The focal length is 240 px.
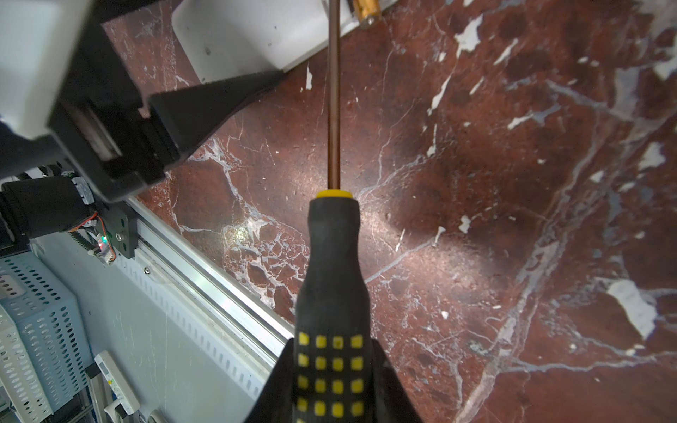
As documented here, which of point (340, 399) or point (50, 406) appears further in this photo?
point (50, 406)

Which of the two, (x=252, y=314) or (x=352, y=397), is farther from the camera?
(x=252, y=314)

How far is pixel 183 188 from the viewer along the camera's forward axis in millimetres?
230

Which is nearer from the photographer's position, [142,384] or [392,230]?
[392,230]

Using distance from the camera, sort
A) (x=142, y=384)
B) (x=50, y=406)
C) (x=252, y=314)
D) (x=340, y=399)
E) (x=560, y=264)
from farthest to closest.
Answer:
(x=50, y=406)
(x=142, y=384)
(x=252, y=314)
(x=560, y=264)
(x=340, y=399)

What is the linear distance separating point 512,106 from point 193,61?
0.19 metres

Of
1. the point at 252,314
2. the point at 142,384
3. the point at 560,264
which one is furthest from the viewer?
the point at 142,384

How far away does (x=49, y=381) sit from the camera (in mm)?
479

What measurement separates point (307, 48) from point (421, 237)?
0.380 feet

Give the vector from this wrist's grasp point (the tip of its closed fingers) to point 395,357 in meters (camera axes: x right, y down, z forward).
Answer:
(0.048, 0.046, 0.077)

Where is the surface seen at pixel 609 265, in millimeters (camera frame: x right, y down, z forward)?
(124, 21, 105)

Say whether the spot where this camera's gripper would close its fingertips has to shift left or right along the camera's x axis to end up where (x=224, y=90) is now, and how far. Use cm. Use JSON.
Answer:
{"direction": "left", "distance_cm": 4.6}

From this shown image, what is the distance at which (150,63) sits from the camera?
203 millimetres

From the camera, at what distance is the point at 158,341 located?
356 mm

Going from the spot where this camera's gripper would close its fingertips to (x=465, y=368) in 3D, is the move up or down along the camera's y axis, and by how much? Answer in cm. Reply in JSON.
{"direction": "down", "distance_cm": 4.1}

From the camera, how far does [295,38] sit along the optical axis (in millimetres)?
124

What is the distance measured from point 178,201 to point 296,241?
0.14 metres

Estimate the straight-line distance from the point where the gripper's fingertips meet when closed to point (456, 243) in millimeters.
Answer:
88

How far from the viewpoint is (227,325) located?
0.866 ft

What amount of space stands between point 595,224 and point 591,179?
0.062 feet

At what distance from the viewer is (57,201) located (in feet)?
0.91

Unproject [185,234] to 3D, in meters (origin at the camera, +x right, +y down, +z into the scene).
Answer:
(-0.151, 0.021, 0.251)

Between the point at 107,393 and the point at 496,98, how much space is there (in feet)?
3.04

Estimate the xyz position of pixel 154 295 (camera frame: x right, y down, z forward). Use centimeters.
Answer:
(-23.3, 10.2, 31.8)

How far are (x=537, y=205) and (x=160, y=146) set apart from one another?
172 millimetres

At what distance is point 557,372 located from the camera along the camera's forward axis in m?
0.13

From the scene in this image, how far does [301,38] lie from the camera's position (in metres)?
0.12
